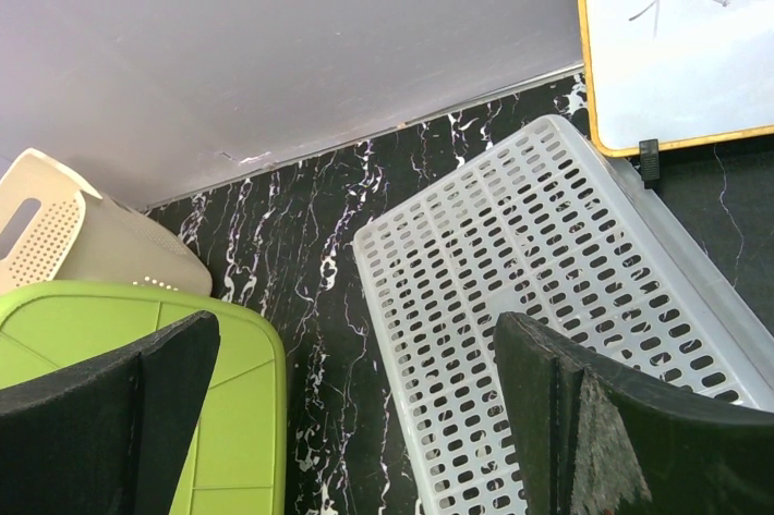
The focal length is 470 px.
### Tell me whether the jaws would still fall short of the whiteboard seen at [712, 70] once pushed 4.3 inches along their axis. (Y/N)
Y

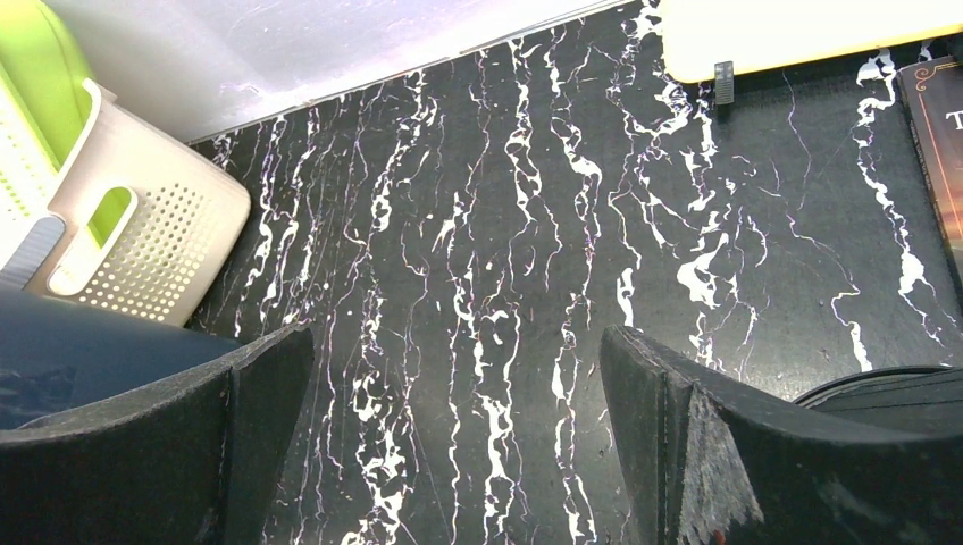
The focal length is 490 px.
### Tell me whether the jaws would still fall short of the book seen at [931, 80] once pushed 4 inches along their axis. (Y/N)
Y

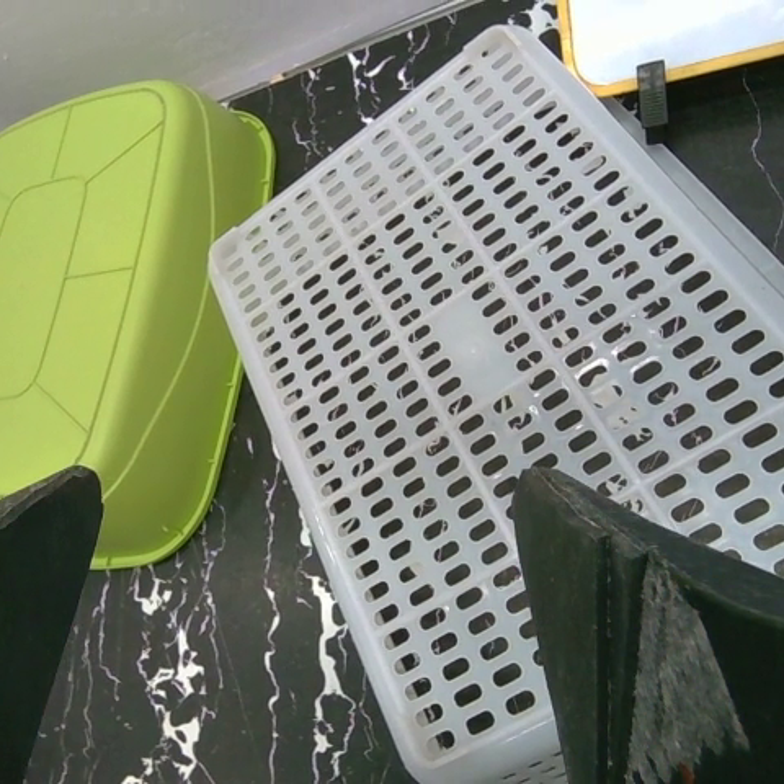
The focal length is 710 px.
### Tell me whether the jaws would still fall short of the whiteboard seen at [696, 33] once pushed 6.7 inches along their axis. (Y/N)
Y

